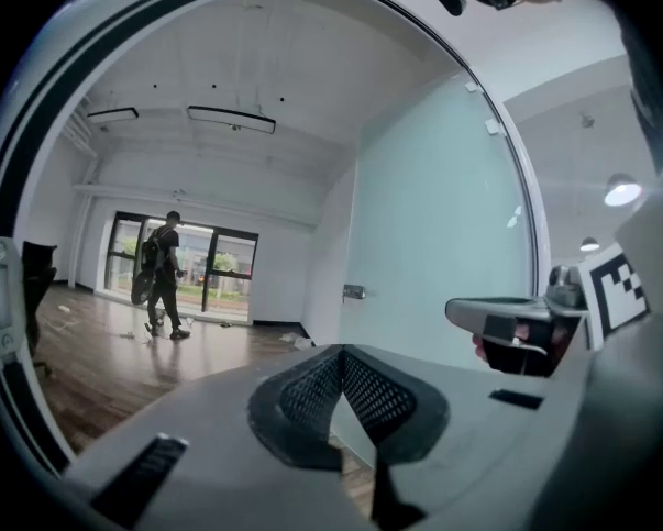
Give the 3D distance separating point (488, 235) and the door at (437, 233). ~0.20 meters
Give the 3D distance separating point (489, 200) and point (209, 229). ~3.94 meters
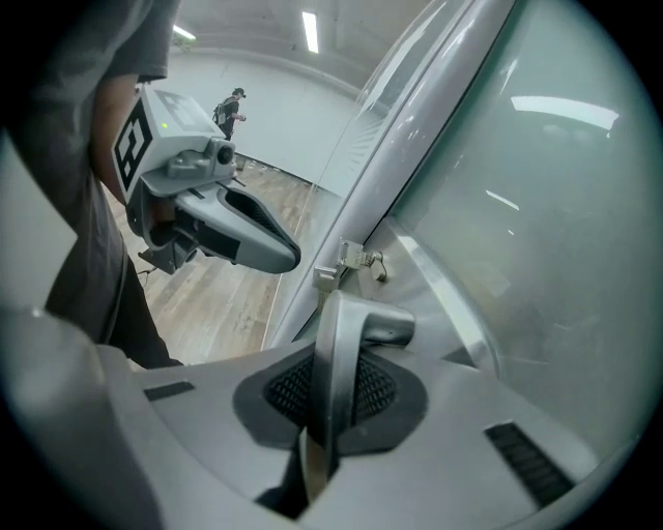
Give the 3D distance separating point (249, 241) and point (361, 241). ~0.14 meters
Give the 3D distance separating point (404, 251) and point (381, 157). ~0.11 meters
